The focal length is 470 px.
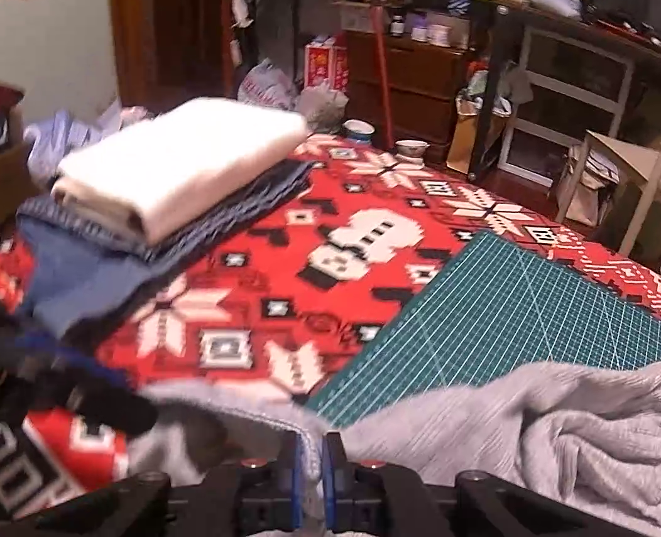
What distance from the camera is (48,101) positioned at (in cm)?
139.4

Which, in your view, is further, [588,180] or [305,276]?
[588,180]

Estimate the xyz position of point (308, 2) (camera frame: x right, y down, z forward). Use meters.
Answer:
(-0.097, -1.429, 2.206)

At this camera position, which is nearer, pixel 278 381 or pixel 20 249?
pixel 278 381

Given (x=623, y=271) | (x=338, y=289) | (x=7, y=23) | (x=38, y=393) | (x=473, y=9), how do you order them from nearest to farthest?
(x=38, y=393) → (x=338, y=289) → (x=623, y=271) → (x=7, y=23) → (x=473, y=9)

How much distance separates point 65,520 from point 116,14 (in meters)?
1.93

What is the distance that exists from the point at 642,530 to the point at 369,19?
1928 mm

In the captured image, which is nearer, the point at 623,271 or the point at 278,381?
the point at 278,381

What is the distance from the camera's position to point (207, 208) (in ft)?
1.22

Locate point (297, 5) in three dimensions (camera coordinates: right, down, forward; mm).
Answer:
(-159, -1442, 2249)

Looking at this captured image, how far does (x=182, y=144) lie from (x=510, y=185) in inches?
65.29

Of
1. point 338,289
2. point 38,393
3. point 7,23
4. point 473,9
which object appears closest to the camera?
point 38,393

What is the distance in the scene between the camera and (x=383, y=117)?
1859 millimetres

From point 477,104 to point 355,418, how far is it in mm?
1627

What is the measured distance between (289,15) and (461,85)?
1.15 m

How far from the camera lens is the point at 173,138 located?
397 mm

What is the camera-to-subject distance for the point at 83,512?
0.213ft

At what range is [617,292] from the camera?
0.39 meters

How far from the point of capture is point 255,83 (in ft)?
6.83

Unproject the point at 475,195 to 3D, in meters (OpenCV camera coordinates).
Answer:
(0.166, -0.086, 0.515)

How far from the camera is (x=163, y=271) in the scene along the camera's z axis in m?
0.33

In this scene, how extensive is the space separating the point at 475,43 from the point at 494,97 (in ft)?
1.03

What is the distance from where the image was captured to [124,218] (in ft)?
1.08
